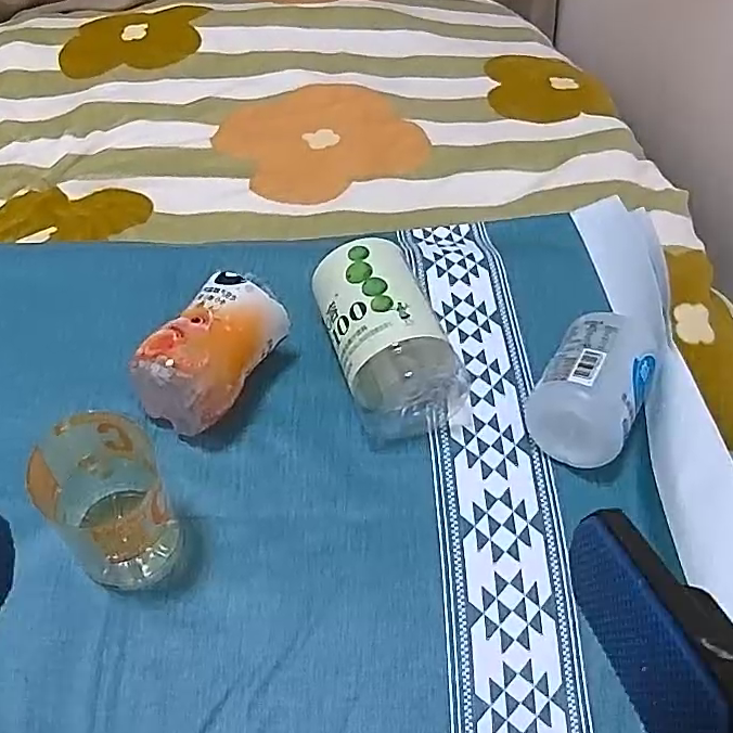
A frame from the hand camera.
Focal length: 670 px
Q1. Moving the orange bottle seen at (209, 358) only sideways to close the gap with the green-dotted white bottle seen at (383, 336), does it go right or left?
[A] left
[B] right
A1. B

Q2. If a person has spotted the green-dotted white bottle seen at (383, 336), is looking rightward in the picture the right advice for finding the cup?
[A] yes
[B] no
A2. B

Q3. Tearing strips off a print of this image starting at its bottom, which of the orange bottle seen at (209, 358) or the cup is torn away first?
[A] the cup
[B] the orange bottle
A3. A

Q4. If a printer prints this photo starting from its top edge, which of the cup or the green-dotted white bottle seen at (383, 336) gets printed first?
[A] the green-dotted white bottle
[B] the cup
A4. A

